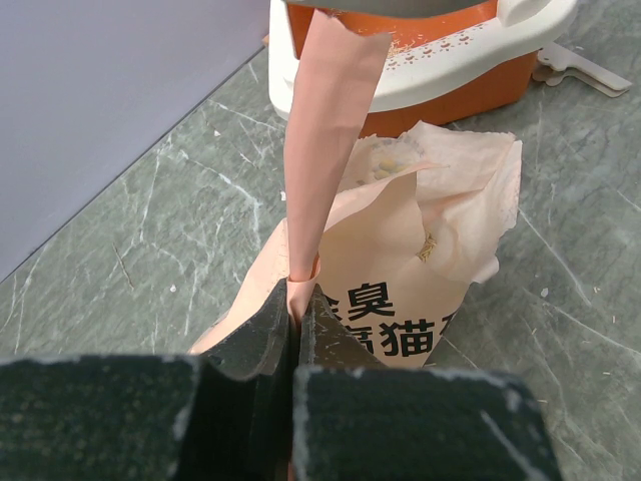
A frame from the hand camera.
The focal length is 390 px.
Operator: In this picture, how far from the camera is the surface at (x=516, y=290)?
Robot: About 33.1 cm
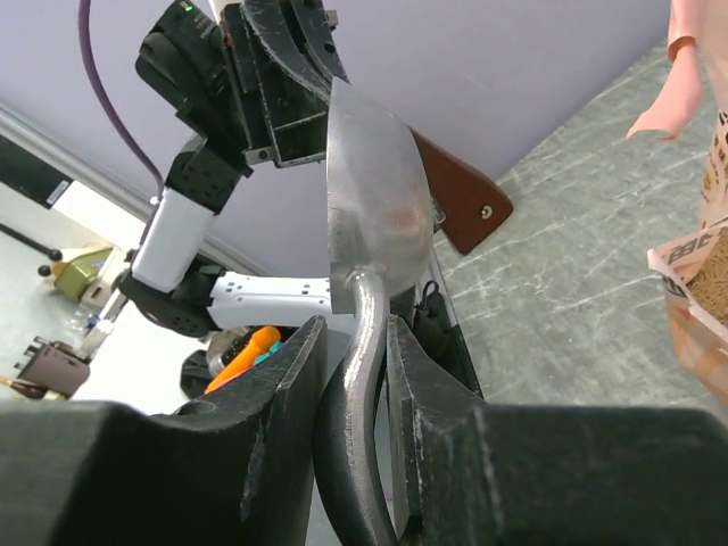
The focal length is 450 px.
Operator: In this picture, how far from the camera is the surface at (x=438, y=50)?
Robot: About 67.1 cm
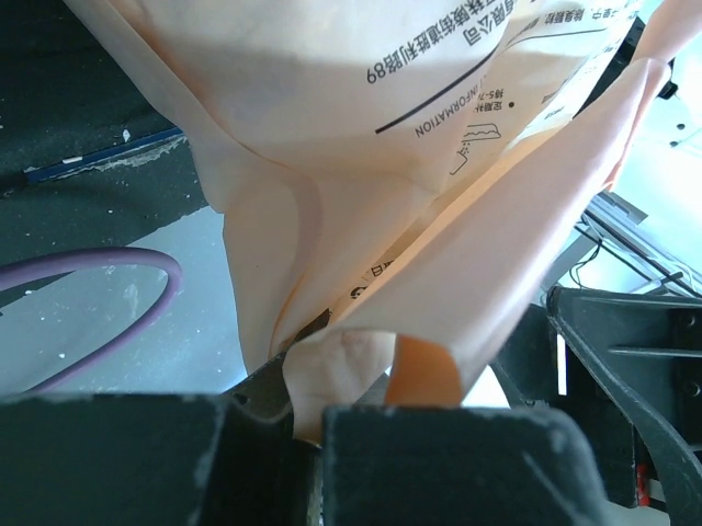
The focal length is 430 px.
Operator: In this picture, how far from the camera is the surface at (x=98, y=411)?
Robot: About 3.3 cm
